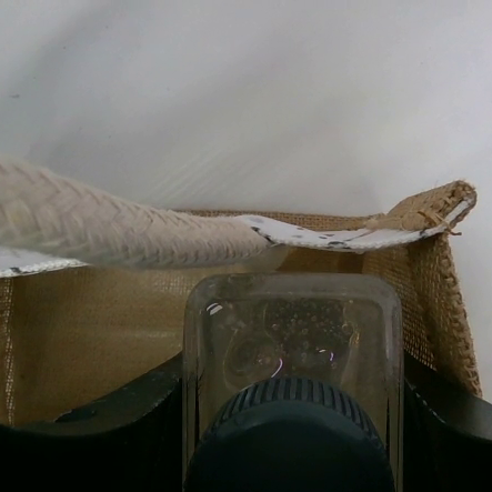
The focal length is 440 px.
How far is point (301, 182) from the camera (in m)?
0.250
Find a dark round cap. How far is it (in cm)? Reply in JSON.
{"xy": [290, 455], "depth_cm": 7.6}
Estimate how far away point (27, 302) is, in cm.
24.7
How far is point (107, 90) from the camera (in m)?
0.253
